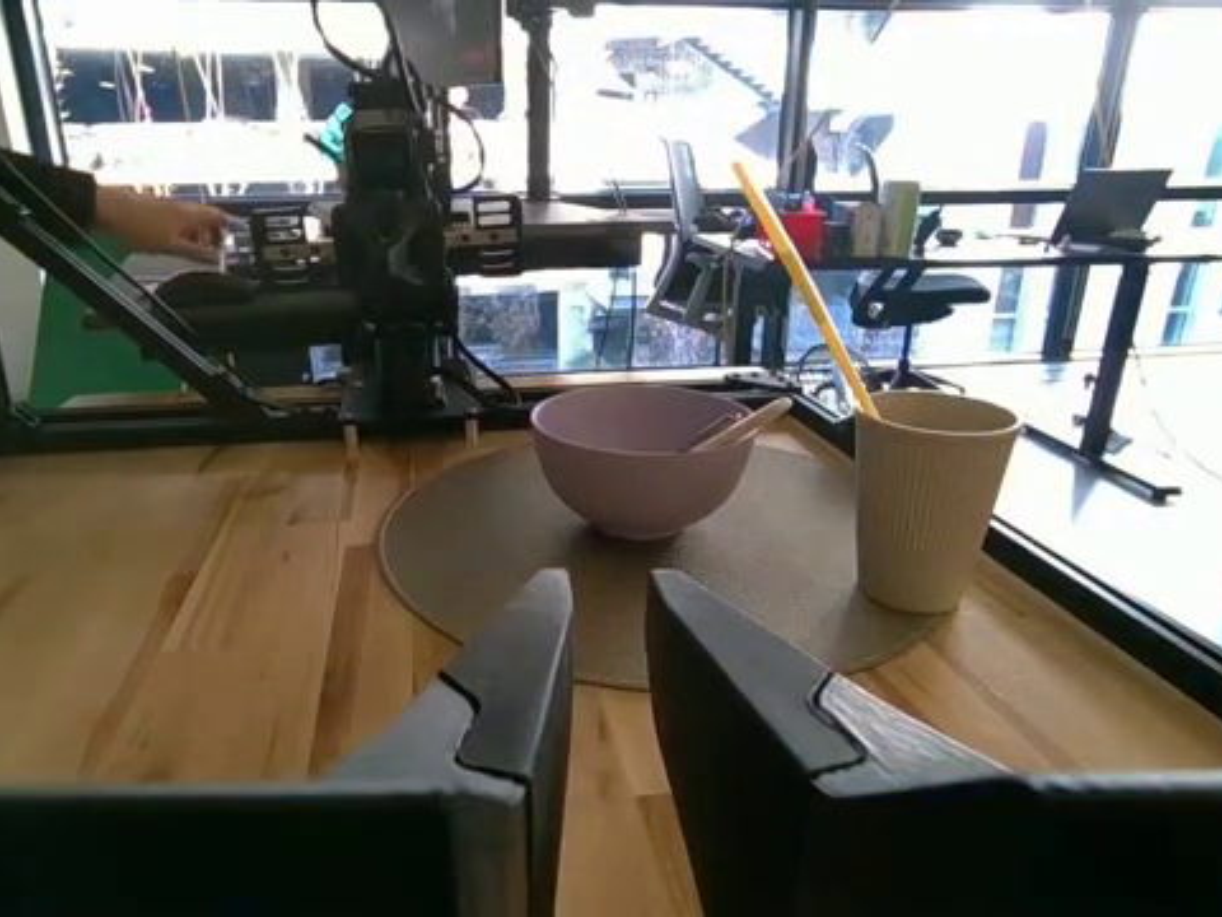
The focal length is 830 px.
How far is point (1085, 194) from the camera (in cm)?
265.9
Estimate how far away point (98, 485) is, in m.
0.629
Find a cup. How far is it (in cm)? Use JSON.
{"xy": [940, 436], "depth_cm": 41.3}
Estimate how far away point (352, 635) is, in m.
0.434
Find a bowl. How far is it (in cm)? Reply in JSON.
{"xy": [640, 482], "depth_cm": 48.5}
